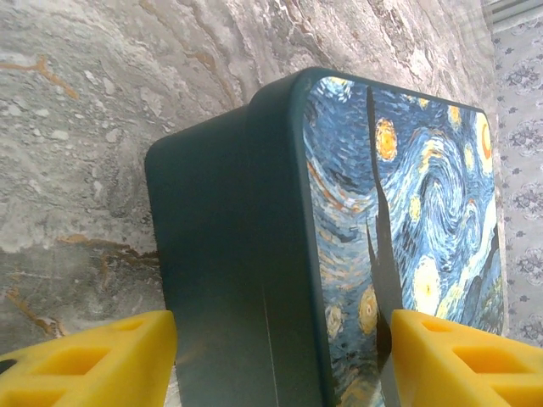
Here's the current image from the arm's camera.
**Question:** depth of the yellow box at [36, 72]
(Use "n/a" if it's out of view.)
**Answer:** n/a

